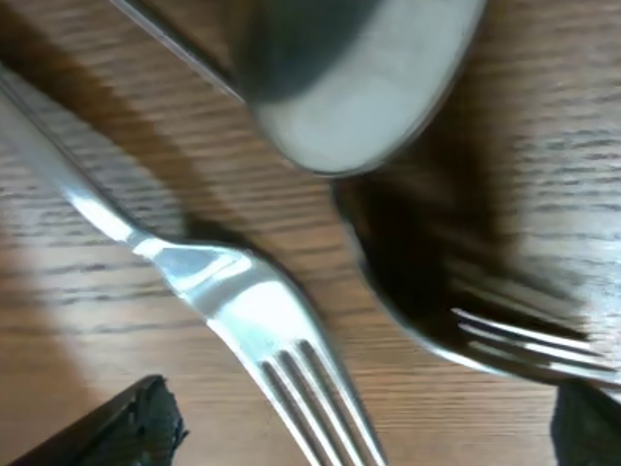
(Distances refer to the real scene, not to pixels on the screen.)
Q1. Point (231, 243) from point (162, 338), distance? Reply in plain English.
A1. Roughly 4.0 cm in a straight line.

Q2. How far is point (232, 123) from where the picture was taken? Reply in plain English.
A2. 9.8 cm, roughly.

Q3. Estimate the true distance between point (232, 123) and point (65, 82). Reply in plain English.
A3. It's about 3.3 cm.

Q4. Please report the distance between the lens and point (384, 402). Reply in plain English.
A4. About 13.4 cm from the camera.

Q5. Can you tell how far point (162, 338) is from the camera? Reply in plain English.
A5. Point (162, 338) sits about 13.7 cm away.

Q6. How far off is point (65, 82) from whoever took this picture? Reply in plain English.
A6. Depth: 10.1 cm.

Q7. Give me the range from the camera to point (82, 115). Reply in plain English.
A7. Maybe 10.4 cm.

